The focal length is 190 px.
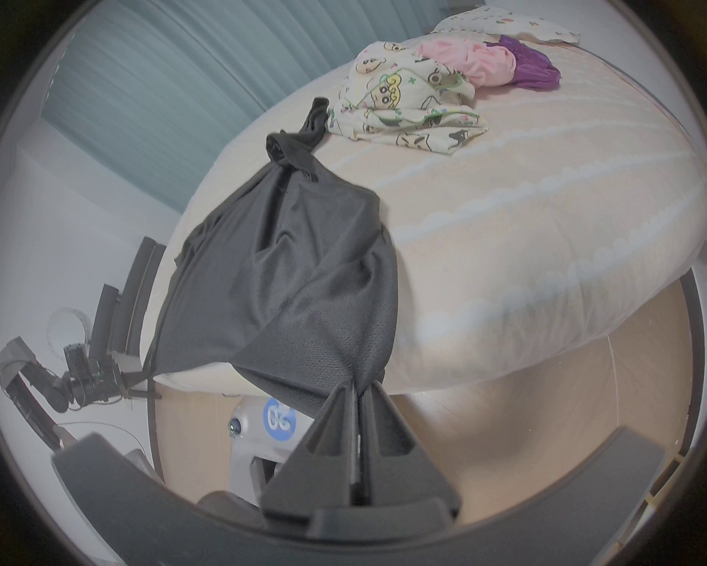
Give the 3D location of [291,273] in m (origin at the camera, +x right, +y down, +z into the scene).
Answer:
(-0.056, -0.009, 0.170)

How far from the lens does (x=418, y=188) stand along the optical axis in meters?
0.159

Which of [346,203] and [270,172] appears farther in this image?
[270,172]

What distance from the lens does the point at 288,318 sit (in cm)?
14.4

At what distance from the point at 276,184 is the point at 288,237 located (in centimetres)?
12.6

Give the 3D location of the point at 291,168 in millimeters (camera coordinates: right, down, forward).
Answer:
(-96, -180, 263)

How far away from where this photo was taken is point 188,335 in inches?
9.06

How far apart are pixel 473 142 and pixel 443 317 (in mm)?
185

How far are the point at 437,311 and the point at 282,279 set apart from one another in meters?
0.135

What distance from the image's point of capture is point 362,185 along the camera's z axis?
0.194m

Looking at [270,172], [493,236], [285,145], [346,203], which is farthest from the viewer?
[270,172]

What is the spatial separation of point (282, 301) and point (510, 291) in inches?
6.91

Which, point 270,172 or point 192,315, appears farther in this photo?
point 270,172

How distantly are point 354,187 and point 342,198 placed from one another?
0.78 inches

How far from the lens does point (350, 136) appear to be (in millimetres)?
235

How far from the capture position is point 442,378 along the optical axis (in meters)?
0.122

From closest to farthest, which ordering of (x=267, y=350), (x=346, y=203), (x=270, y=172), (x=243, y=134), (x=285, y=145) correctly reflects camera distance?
(x=267, y=350)
(x=346, y=203)
(x=285, y=145)
(x=270, y=172)
(x=243, y=134)

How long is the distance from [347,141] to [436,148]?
14.9 centimetres

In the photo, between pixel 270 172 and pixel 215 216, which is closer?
pixel 270 172

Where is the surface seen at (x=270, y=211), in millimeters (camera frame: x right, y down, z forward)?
(-109, -95, 230)

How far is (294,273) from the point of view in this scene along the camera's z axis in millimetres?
168

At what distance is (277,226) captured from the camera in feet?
0.723

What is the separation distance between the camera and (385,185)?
0.587ft
